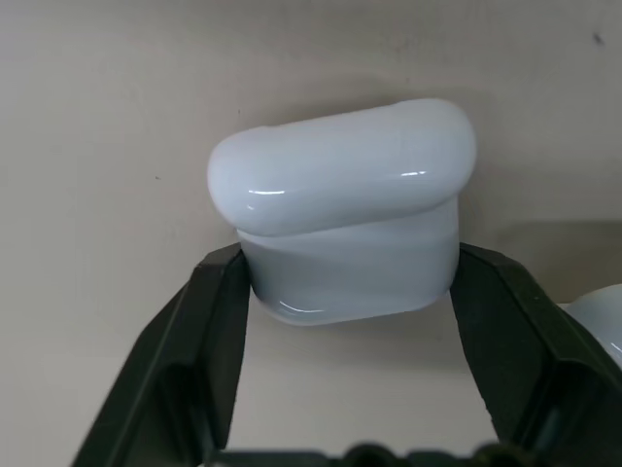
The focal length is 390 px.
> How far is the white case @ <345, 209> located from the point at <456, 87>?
about 4.0 centimetres
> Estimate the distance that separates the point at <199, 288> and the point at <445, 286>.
about 5.5 centimetres
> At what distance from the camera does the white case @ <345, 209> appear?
about 7.4 centimetres
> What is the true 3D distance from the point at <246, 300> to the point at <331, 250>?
about 2.6 centimetres
